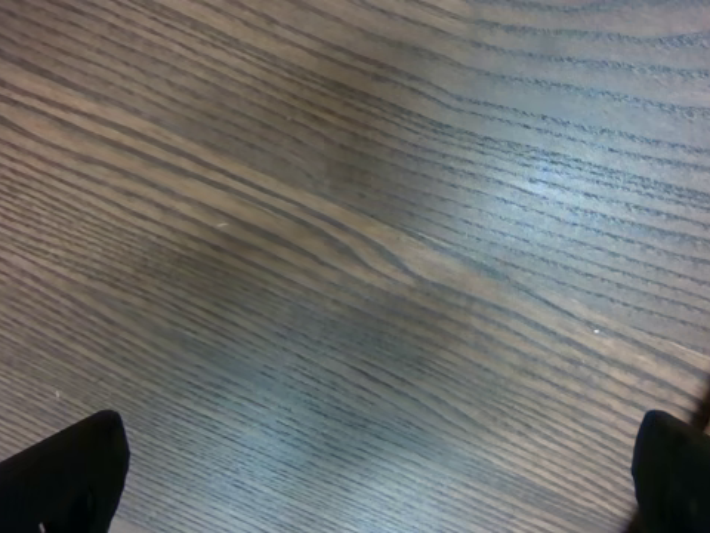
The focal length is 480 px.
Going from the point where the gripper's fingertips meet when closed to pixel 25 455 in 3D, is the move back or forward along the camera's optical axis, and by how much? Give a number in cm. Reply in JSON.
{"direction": "back", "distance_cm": 2.0}

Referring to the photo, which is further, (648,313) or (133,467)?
(133,467)

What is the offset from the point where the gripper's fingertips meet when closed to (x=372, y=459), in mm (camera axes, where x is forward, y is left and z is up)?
(97, -4, -44)

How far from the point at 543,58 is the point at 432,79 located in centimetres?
3.9

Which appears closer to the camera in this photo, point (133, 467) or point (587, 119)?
point (587, 119)

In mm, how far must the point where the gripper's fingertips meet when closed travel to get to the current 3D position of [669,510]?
53

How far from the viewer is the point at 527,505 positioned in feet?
0.62

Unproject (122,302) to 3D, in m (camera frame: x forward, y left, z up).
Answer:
(0.194, 0.093, -0.014)

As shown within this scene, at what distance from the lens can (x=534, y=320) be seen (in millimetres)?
177

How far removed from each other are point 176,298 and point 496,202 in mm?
128

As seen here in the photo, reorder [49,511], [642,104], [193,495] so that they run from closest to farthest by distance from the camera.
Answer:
[49,511] < [642,104] < [193,495]

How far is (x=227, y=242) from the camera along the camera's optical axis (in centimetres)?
18.6

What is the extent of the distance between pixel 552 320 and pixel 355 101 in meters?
0.11

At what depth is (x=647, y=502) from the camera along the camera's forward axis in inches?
3.20

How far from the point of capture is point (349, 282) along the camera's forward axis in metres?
0.18

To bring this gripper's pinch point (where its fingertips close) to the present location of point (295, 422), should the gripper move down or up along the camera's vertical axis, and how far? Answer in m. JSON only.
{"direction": "down", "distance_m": 0.029}

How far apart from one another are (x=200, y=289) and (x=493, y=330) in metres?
0.11

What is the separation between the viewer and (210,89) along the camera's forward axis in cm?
17.8

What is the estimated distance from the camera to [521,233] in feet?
0.57

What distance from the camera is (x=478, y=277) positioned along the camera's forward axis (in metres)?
0.18

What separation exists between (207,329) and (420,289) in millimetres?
85

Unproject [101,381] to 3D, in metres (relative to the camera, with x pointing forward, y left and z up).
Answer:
(0.200, 0.104, -0.047)

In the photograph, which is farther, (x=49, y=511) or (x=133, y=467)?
(x=133, y=467)

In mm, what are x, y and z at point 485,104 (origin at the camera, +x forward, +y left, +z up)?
(168, -46, 57)

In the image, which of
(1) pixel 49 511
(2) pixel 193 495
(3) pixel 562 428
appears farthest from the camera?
(2) pixel 193 495

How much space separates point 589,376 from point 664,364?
0.03 meters

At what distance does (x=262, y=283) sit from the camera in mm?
186
